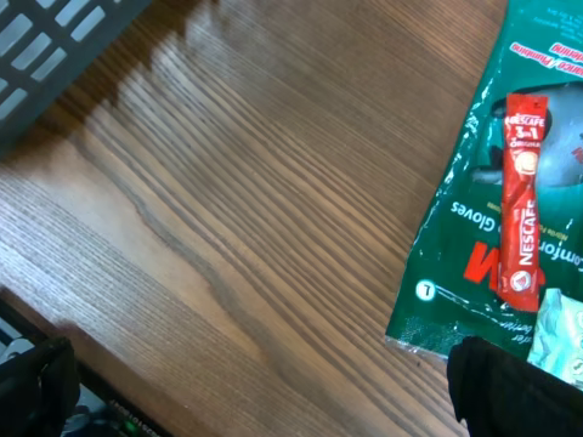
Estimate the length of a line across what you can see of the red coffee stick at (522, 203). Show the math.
True size ~ 15.3 cm
Endpoints: (518, 308), (527, 96)
Size in the image = sqrt((527 - 518)**2 + (308 - 96)**2) = 212 px
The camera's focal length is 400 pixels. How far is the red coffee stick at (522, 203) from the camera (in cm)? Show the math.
Distance from the camera = focal length * true size / size in the image = 400 * 15.3 / 212 = 28.9 cm
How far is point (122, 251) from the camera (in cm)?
29.8
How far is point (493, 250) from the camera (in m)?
0.281
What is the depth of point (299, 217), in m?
0.300
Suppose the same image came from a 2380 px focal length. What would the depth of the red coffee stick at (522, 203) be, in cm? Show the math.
Distance from the camera = focal length * true size / size in the image = 2380 * 15.3 / 212 = 171.8 cm
